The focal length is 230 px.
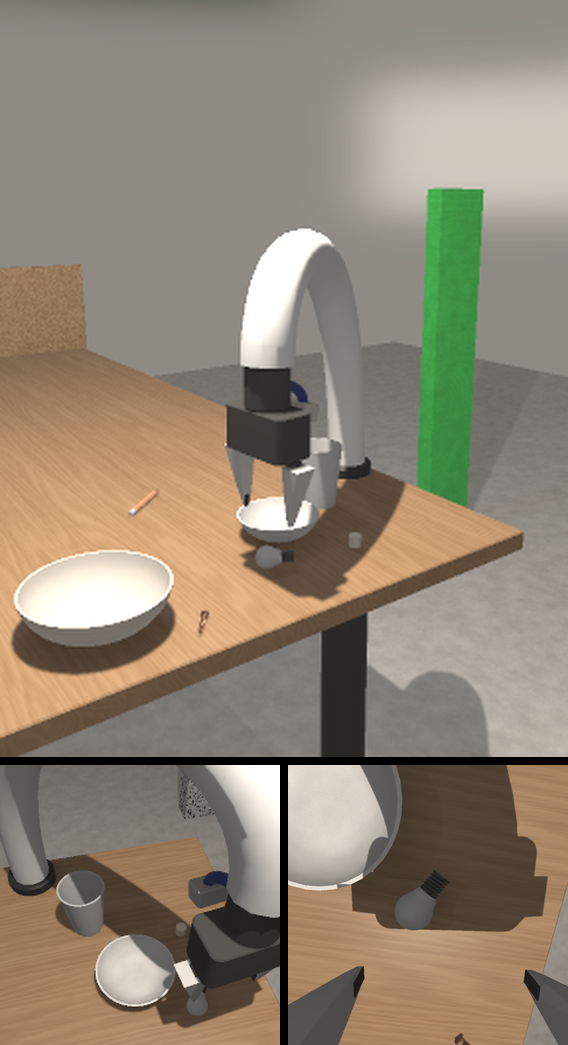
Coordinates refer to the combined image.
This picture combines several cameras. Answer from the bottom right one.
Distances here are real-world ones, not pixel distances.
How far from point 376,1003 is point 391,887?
4.52 inches

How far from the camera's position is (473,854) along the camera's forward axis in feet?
0.635

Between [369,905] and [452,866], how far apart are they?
3.14 inches

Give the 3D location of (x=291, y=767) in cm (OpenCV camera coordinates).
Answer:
(-10.2, -10.3, 17.4)

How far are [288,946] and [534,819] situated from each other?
0.239 m

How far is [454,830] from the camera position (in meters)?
0.189

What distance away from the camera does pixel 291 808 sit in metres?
0.183

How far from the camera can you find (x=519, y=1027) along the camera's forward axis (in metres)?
0.231

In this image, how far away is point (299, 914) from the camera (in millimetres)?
207

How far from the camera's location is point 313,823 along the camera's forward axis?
185mm

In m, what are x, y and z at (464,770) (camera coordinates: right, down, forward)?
(0.028, -0.103, 0.179)

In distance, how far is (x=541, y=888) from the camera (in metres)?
0.199

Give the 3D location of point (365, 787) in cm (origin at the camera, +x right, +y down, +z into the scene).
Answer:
(-4.8, -9.0, 17.9)

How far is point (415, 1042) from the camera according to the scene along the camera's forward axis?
9.33 inches

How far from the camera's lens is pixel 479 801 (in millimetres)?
184

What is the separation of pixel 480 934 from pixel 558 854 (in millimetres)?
93

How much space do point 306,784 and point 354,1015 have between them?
209mm
